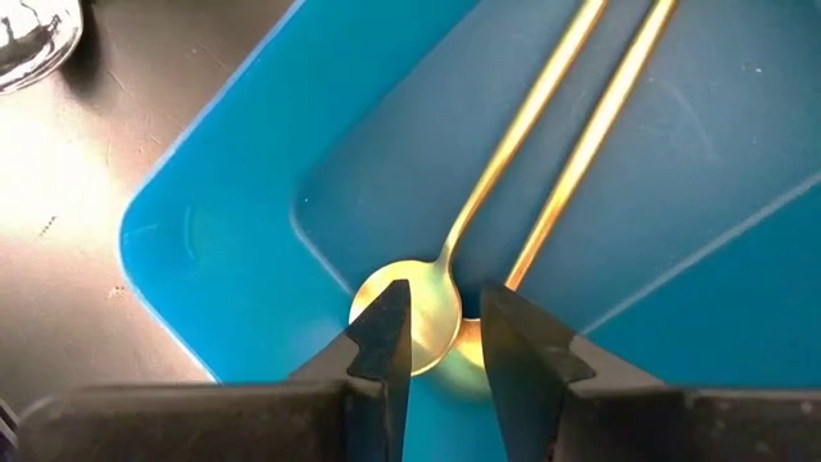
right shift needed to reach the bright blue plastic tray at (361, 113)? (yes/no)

No.

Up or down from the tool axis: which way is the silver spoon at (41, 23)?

up

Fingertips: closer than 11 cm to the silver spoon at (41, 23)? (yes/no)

No.

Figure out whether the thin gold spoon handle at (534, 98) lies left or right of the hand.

right

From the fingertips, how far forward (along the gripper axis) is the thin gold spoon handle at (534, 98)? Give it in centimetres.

4.1

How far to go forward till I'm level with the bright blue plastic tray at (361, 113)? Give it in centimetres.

5.1

